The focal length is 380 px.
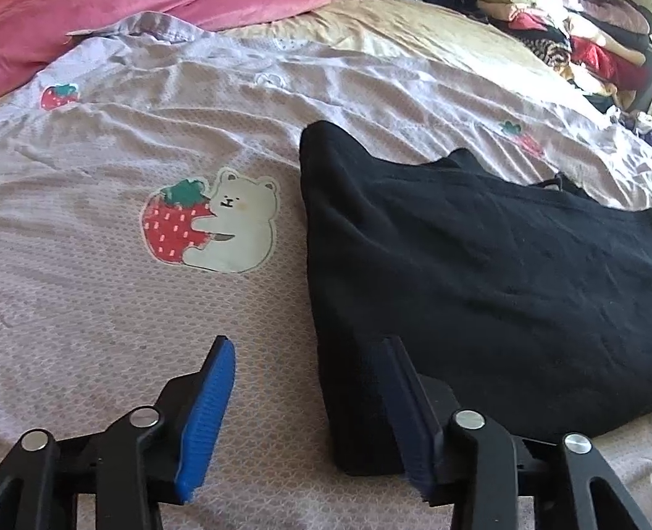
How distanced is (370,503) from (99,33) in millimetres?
667

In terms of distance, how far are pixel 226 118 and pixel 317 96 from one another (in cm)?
10.3

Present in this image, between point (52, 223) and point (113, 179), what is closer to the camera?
point (52, 223)

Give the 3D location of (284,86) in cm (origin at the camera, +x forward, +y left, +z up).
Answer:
(37.3, 4.2, 19.1)

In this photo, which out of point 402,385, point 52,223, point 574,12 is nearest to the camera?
point 402,385

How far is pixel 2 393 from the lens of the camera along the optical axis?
0.133 metres

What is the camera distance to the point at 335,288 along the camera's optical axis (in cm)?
18.7

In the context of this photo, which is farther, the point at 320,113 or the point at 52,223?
the point at 320,113

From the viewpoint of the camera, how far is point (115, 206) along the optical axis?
0.227m

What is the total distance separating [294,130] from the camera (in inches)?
12.08

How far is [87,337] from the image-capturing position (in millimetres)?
167

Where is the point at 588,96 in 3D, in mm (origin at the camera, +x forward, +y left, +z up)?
(1317, -1222, 755)

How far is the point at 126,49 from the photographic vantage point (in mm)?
463

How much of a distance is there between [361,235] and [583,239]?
208 mm

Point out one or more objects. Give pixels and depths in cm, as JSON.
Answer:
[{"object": "black garment", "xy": [502, 281], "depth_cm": 21.1}, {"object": "lilac bear-print bedcover", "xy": [57, 293], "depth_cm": 18.0}, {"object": "pink blanket", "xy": [27, 34], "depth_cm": 38.4}]

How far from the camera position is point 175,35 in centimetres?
51.1

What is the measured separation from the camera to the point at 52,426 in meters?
0.131

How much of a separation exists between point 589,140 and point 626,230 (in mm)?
307
